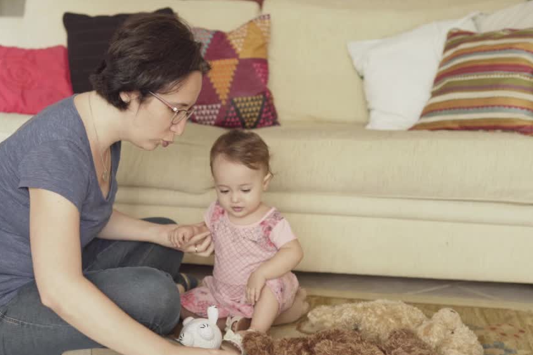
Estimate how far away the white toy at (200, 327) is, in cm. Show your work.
Edges: (177, 338), (223, 338)
Physical size ≈ 9.6 cm
Apparent size = 223 - 177 = 46 px
Focal length ≈ 690 px
Depth = focal length × physical size / apparent size = 690 × 9.6 / 46 = 144.0 cm
